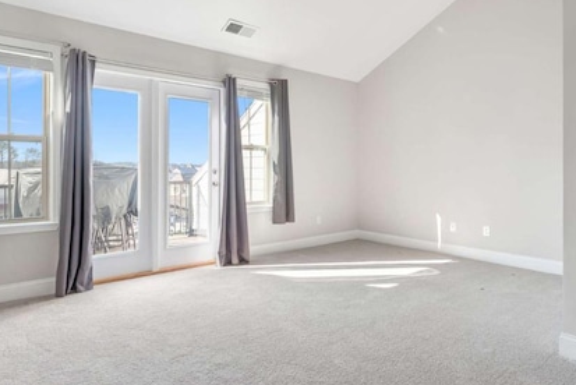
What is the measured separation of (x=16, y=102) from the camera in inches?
145

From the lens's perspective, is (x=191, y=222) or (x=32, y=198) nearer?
(x=32, y=198)

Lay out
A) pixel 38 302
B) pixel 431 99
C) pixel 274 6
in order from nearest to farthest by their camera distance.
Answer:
pixel 38 302
pixel 274 6
pixel 431 99

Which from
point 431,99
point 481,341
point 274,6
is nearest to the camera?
point 481,341

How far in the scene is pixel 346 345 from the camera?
275cm

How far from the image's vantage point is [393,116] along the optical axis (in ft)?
19.4

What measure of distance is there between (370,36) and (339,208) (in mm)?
2535

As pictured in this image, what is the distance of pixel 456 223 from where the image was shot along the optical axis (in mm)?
5245

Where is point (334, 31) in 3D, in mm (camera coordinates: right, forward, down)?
(581, 5025, -2028)

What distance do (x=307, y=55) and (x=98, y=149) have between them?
112 inches

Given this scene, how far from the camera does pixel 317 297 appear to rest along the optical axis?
3.72m

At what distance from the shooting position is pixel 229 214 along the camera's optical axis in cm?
487

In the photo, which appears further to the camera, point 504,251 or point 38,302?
point 504,251

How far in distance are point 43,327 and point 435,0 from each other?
5289 mm

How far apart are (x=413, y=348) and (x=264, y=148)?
3452 mm

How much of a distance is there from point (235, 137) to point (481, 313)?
313 centimetres

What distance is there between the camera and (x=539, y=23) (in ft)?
14.2

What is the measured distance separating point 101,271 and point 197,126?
188 cm

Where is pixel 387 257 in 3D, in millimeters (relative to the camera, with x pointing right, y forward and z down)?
(1257, 5231, 808)

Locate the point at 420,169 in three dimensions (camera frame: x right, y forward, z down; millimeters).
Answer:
(1828, 5608, -327)

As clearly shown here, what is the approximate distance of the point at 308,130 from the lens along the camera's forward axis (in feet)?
19.2

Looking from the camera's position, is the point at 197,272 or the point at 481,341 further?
the point at 197,272

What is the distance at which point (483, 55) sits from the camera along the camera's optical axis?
4829mm
